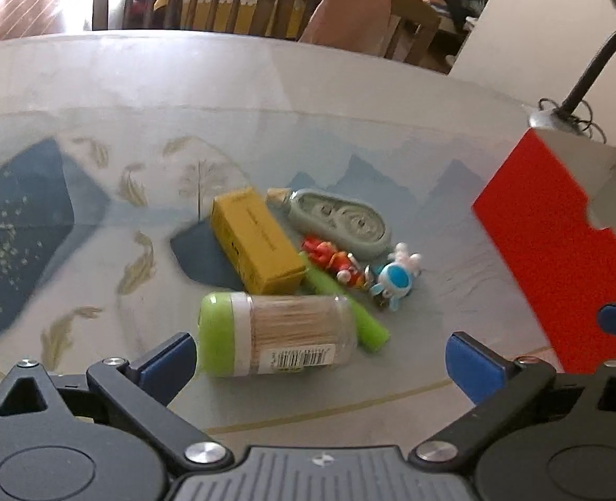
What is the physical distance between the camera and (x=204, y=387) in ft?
0.677

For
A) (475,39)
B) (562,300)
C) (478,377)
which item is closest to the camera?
(478,377)

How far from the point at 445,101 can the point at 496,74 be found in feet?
2.033

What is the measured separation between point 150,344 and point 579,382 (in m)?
0.209

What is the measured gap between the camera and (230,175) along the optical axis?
31.1 cm

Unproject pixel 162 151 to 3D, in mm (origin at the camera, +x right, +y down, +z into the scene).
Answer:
(-122, -81, 306)

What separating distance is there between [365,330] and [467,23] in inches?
133.45

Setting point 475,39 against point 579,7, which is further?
point 475,39

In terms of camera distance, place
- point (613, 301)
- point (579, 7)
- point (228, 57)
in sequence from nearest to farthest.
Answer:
point (613, 301), point (228, 57), point (579, 7)

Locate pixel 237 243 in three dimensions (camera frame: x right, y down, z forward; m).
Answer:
(-0.043, -0.004, 0.240)

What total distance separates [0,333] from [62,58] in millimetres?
335

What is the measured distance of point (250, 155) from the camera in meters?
0.331

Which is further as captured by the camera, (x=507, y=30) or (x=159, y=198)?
(x=507, y=30)

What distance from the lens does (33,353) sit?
0.604 feet

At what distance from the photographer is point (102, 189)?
26.7cm

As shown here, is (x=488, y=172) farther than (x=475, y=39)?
No

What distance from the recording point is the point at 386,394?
0.232 metres

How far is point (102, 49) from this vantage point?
0.380 metres

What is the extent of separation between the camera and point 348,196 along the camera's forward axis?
1.089ft

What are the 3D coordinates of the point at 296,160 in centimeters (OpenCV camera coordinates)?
(-1.0, -7.9, 34.3)

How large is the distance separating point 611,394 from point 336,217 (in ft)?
0.781

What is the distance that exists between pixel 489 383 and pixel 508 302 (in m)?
0.240

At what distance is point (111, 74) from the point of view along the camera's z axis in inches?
13.98
